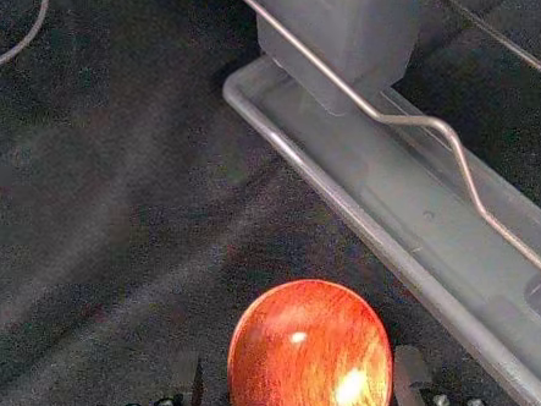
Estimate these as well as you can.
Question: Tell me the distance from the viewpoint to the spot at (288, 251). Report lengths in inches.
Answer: The spot at (288, 251) sits about 9 inches away.

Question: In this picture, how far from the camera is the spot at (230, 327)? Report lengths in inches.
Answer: Looks like 8 inches.

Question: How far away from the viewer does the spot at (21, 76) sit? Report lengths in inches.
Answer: Around 11 inches.

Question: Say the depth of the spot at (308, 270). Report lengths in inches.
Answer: Close to 9 inches.

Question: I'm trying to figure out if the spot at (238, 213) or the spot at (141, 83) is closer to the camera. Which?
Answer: The spot at (238, 213) is nearer the lens.

